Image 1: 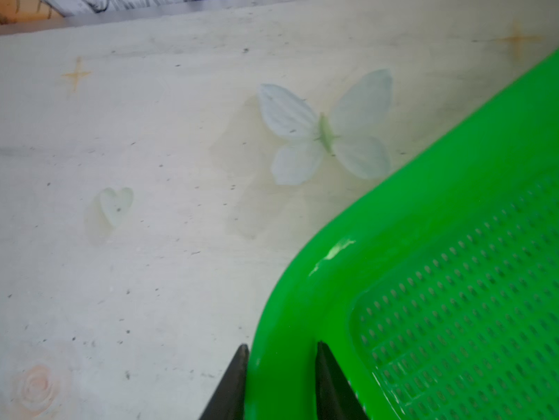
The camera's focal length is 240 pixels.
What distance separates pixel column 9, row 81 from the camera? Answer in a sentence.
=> The camera is 26.0 centimeters from pixel column 9, row 81.
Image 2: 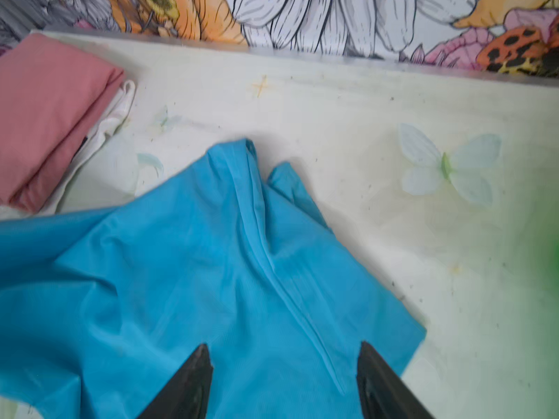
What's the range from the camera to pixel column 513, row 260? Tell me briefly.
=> Close to 21.8 centimeters.
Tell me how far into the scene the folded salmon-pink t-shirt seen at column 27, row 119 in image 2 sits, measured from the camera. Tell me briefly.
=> Somewhere near 33.3 centimeters.
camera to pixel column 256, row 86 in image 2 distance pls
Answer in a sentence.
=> Its depth is about 34.1 centimeters.
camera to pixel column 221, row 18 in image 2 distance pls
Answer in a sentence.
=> I'd estimate 36.9 centimeters.
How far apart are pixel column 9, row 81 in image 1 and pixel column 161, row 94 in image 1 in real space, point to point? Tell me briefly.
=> ~18.5 centimeters
